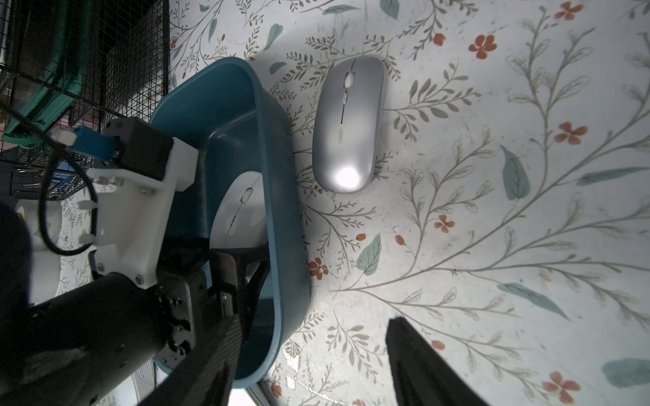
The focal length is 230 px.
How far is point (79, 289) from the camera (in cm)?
13.2
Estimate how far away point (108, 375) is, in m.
0.120
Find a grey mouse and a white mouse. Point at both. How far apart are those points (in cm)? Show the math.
Grey mouse: at (346, 121), depth ≈ 18.7 cm
White mouse: at (240, 219), depth ≈ 19.3 cm
Difference across the image ≈ 11.6 cm
Depth difference = 19.3 − 18.7 = 0.6 cm
Total distance = √(difference across the image² + depth difference²) = √(11.6² + 0.6²) = 11.6 cm
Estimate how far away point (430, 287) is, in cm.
16.8
